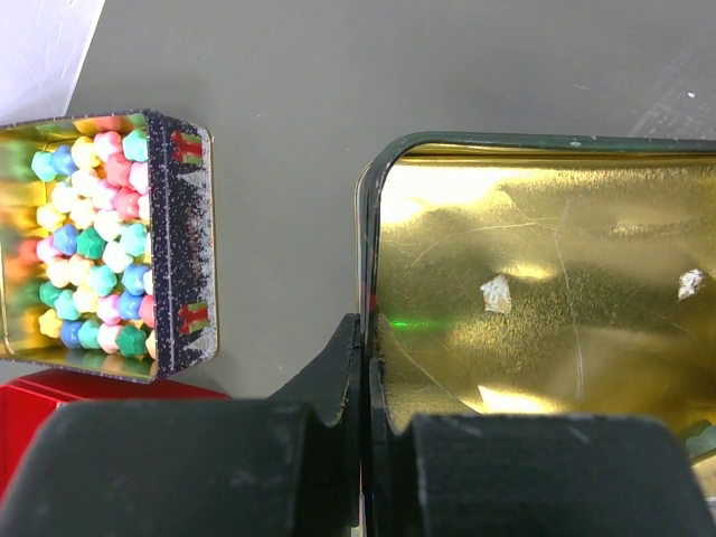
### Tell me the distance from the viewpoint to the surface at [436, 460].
Maybe 1.2 in.

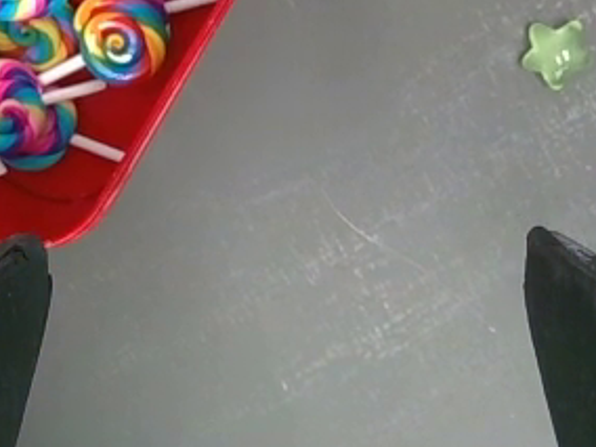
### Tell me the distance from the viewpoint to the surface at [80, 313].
Maybe 10.4 in.

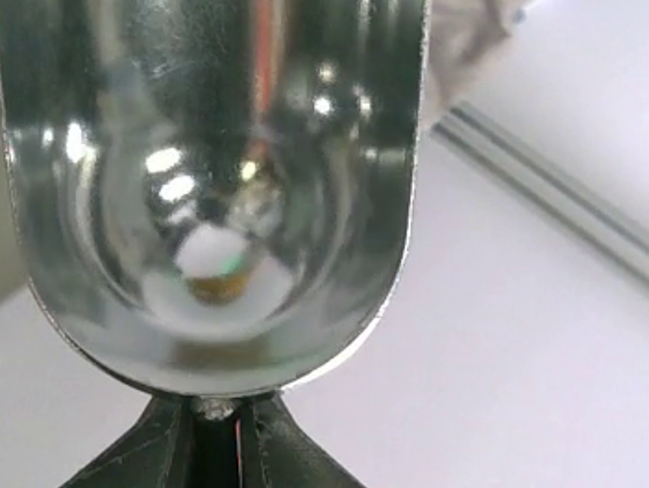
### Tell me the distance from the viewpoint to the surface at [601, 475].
Maybe 21.1 in.

